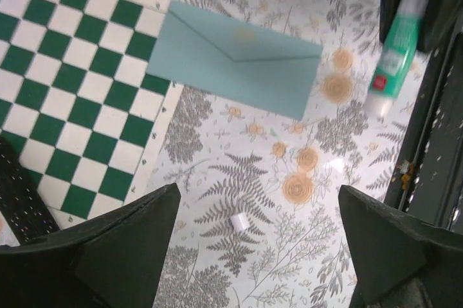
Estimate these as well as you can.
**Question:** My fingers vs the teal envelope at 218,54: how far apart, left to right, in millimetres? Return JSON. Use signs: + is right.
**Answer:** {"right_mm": -55}

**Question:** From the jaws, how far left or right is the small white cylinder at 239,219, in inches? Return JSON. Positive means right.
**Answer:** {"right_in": -1}

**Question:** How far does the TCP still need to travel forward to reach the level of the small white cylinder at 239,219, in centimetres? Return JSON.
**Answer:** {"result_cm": 8}

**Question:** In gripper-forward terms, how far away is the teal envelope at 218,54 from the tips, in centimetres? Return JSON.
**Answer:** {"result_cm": 26}

